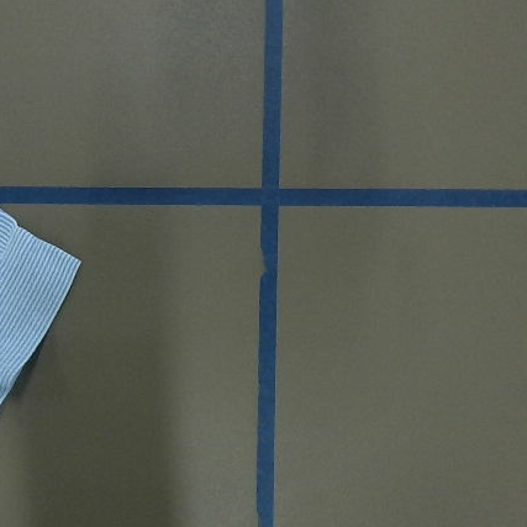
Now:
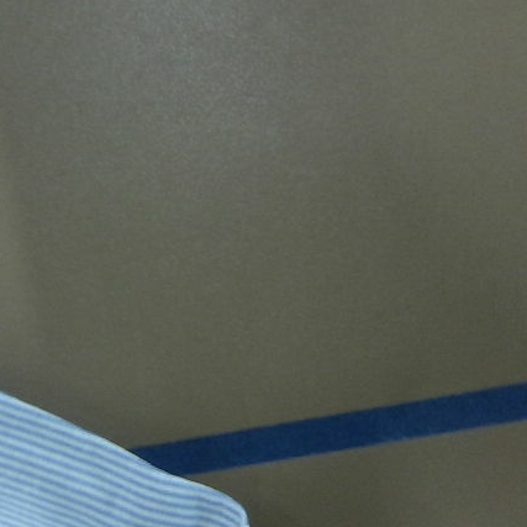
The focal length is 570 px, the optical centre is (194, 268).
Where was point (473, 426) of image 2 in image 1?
[142, 205]
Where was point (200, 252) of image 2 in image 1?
[28, 96]
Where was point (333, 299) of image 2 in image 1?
[89, 132]
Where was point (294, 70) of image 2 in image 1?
[93, 12]
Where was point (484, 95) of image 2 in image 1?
[184, 43]
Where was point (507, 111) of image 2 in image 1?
[193, 53]
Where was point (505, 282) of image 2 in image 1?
[173, 138]
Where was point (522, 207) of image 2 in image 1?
[189, 103]
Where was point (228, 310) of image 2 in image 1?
[36, 128]
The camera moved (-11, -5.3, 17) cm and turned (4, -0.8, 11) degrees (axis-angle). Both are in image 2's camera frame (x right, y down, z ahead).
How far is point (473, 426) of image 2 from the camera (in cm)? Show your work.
In image 1: (142, 205)
Lens distortion: small
Without the rotation = (142, 205) rotated by (-4, 0.8, -11) degrees = (143, 255)
Parallax in x = 143 - 473 = -330 px
Pixels from centre = 143 - 194 = -51 px
Depth = (focal length * move right - pixels from centre * move ahead) / parallax = (570 * (-11) - (-51) * 17) / (-330) = (-6270 - (-867)) / (-330) = -5403 / (-330) = 16.4 cm
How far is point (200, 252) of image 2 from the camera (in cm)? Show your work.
In image 1: (28, 96)
Lens distortion: small
Without the rotation = (28, 96) rotated by (-4, 0.8, -11) degrees = (14, 172)
Parallax in x = 14 - 200 = -186 px
Pixels from centre = 14 - 194 = -180 px
Depth = (focal length * move right - pixels from centre * move ahead) / parallax = (570 * (-11) - (-180) * 17) / (-186) = (-6270 - (-3060)) / (-186) = -3210 / (-186) = 17.3 cm
